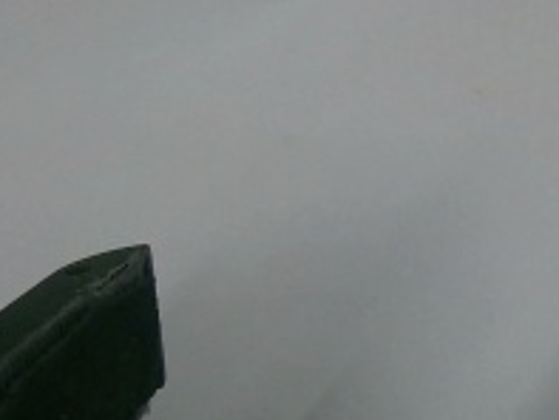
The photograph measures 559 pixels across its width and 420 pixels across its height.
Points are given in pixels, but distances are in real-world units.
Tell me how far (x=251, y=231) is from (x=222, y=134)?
35mm

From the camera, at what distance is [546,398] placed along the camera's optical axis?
0.402ft

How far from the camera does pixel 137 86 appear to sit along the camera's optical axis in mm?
196

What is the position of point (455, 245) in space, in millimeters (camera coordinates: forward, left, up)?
(148, -44, -9)

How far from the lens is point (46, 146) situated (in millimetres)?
185

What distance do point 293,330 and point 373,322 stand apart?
0.018m

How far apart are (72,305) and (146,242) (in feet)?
0.282

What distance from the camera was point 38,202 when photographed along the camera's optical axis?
0.173 meters

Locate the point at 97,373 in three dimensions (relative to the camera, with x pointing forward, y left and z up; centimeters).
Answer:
(7.8, 2.1, -1.9)

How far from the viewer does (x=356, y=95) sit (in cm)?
18.4

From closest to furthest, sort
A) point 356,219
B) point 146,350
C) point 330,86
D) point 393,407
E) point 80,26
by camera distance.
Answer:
point 146,350 → point 393,407 → point 356,219 → point 330,86 → point 80,26

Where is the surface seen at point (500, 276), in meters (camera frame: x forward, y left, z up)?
(0.142, -0.053, -0.016)

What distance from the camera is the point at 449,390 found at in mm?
127

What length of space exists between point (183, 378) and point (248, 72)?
0.321ft

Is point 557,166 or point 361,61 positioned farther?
point 361,61

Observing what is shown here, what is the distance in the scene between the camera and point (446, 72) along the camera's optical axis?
0.186 m

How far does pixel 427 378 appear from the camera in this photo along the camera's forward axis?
0.425 feet

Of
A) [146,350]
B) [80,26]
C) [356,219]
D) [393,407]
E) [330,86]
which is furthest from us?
[80,26]

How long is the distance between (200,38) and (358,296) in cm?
10.7

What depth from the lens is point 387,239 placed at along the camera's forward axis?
15.2cm

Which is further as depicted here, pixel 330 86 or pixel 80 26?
pixel 80 26

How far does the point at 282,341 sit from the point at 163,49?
0.359ft

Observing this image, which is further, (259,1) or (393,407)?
(259,1)
